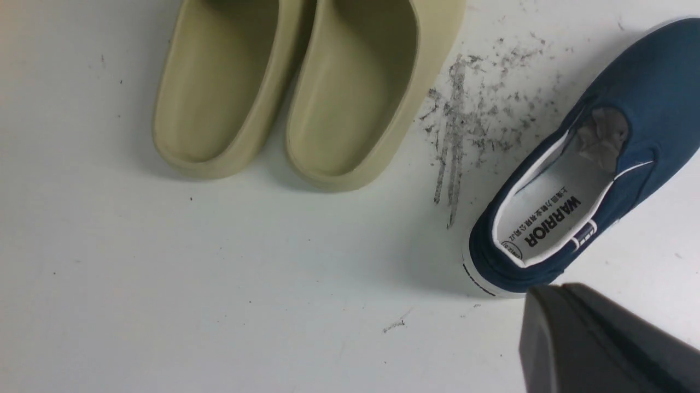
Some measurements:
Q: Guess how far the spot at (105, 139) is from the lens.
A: 42.1cm
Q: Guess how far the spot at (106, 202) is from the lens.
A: 40.6cm
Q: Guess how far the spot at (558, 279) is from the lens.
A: 36.6cm
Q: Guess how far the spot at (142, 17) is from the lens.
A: 45.0cm
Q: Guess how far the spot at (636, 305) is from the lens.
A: 35.8cm
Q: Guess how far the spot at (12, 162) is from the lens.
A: 42.1cm
